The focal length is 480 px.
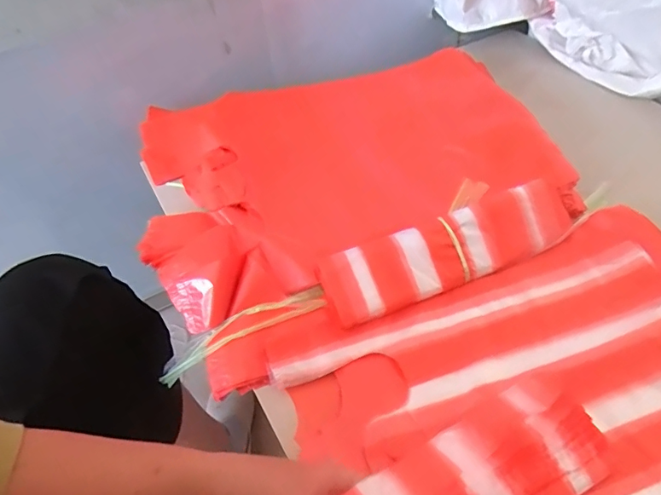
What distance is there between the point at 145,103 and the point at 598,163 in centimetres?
87.0

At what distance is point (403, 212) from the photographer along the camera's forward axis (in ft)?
1.99

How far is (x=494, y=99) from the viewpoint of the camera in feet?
2.23

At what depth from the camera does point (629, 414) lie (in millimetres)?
452

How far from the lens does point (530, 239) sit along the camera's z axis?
57.3 cm

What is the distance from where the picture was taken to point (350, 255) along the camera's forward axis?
55.1 centimetres

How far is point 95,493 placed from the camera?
32.4cm

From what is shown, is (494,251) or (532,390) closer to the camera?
(532,390)

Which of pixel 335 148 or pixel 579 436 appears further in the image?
pixel 335 148

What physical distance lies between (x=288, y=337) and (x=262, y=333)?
0.098ft

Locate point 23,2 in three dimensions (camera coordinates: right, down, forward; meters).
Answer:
(-0.430, -0.343, 0.672)

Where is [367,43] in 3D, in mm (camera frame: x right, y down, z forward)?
(72, -399, 940)

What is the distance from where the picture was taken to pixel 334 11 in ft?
2.79

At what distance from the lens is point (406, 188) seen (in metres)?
0.62

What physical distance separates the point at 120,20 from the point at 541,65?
742 mm

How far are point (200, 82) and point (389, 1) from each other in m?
0.38

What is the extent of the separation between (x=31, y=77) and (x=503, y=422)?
771 mm

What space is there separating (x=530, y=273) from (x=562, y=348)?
9.8 cm

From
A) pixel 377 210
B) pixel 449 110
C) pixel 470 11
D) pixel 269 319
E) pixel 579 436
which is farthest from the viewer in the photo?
pixel 470 11

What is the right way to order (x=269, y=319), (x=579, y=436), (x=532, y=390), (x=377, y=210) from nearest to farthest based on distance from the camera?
1. (x=579, y=436)
2. (x=532, y=390)
3. (x=269, y=319)
4. (x=377, y=210)

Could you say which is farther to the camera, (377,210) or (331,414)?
(377,210)

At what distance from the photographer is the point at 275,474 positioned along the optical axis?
0.37 m

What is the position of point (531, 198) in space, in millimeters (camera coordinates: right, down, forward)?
(244, -59, 582)
